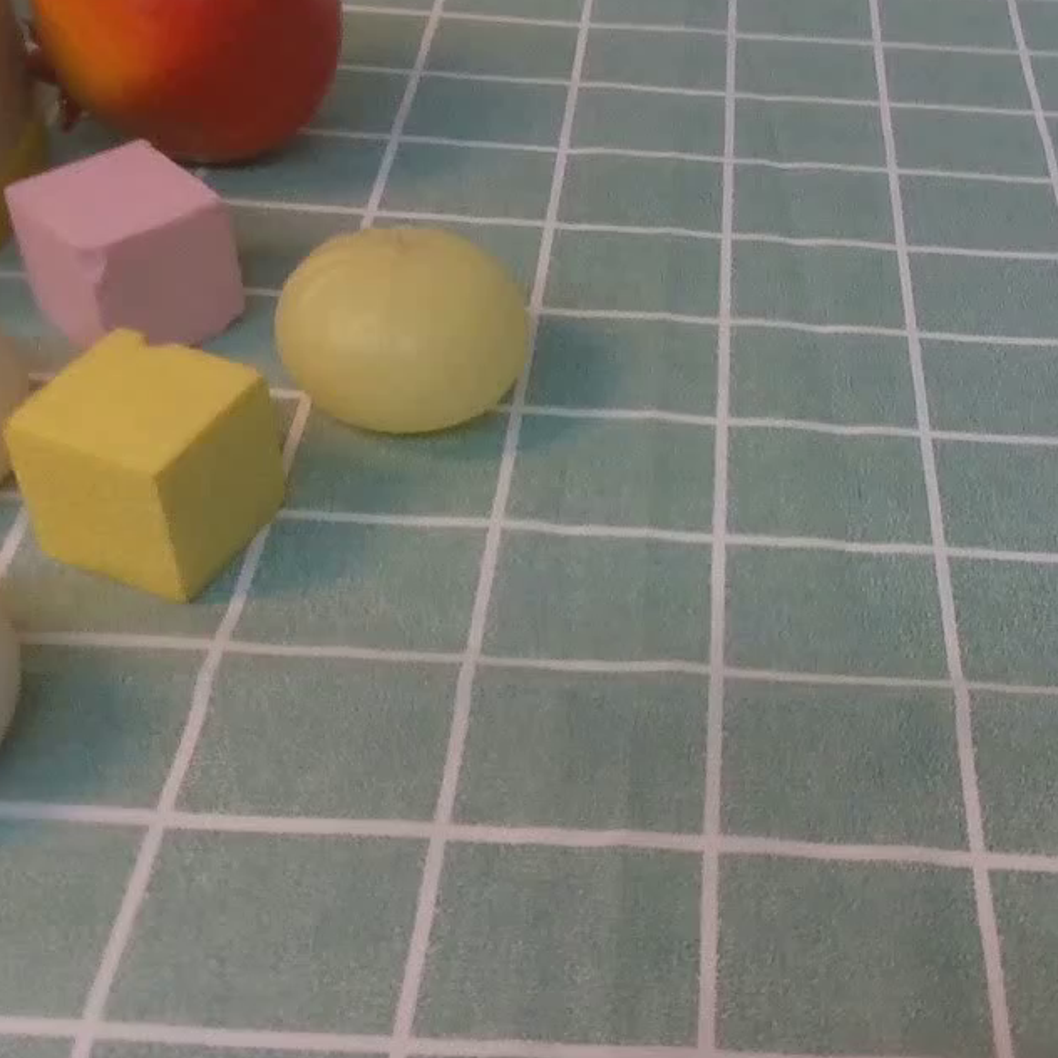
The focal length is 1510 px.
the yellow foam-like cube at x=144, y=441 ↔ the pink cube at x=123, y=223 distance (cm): 7.7
